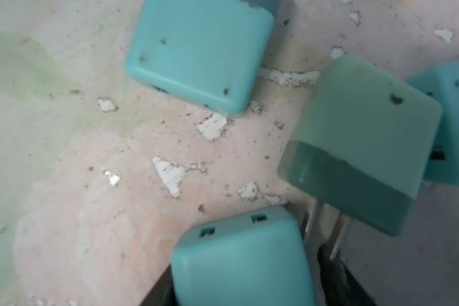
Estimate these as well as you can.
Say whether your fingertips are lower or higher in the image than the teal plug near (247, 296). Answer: higher
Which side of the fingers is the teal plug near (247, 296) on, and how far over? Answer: left: 0.1 cm
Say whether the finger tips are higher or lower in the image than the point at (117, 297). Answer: higher
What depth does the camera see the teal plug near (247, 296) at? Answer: 7.7 cm
